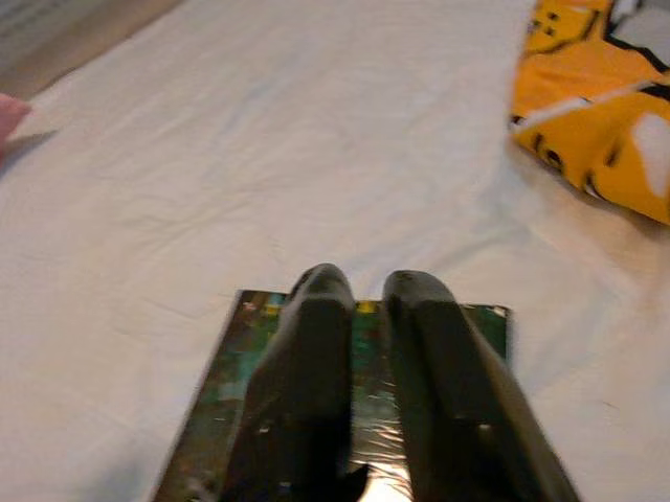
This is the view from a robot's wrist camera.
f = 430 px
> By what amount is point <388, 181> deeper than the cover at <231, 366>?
7.4 cm.
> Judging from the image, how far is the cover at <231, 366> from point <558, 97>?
25.1 cm.
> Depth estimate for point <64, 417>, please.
23.4 cm.
